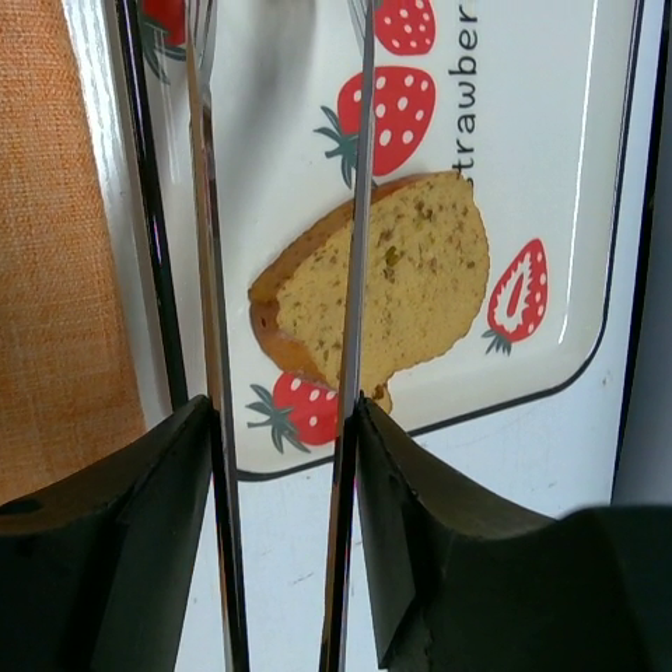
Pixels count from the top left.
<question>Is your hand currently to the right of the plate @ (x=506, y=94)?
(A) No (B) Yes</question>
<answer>A</answer>
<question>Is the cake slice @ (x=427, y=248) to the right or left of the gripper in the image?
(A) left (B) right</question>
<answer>B</answer>
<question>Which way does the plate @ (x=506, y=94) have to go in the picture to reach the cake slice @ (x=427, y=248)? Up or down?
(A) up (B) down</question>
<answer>B</answer>
